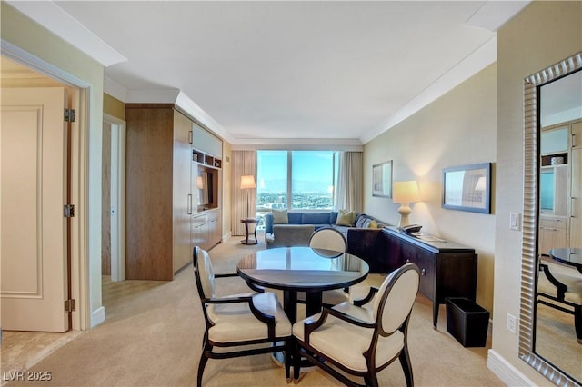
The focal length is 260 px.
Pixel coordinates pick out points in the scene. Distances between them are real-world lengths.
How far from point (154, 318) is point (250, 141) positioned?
5138mm

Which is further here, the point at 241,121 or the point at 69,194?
the point at 241,121

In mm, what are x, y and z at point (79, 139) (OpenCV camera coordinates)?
(-1920, -491, 2334)

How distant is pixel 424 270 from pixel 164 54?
3449 mm

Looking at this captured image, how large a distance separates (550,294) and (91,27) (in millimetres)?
3795

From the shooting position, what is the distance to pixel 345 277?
182 cm

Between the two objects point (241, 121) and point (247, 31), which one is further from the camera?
point (241, 121)

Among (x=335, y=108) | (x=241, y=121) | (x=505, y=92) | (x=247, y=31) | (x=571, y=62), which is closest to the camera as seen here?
(x=571, y=62)

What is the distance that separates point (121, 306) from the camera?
2883 millimetres

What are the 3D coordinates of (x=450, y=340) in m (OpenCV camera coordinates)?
(1.41, 1.30, 2.27)

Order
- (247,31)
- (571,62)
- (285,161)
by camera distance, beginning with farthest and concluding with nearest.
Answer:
(285,161), (247,31), (571,62)

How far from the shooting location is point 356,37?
87.5 inches

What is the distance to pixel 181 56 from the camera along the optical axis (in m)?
2.60

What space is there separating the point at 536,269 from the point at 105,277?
4.84 metres

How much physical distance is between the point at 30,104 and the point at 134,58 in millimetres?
995

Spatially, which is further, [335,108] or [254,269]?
[335,108]

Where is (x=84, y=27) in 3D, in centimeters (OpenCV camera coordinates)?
(-172, -138, 213)

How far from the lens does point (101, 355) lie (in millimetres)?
2027

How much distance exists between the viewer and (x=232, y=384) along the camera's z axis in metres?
1.72

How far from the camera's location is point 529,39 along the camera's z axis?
63.9 inches

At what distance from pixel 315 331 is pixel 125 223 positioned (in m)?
3.29

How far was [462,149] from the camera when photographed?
9.26 feet

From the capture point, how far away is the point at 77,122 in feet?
7.64
